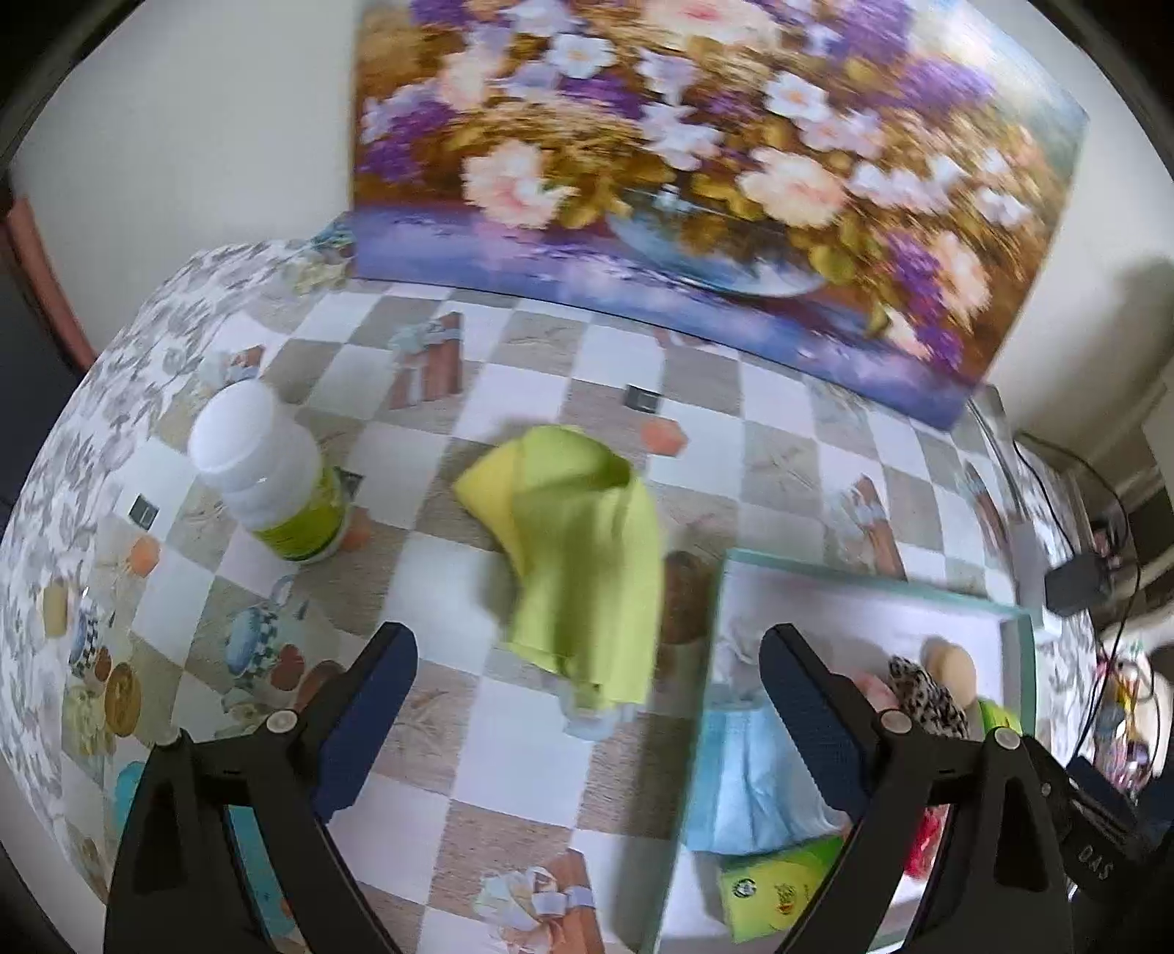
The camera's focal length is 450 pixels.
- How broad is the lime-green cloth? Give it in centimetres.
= 7
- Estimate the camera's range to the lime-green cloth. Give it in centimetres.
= 20
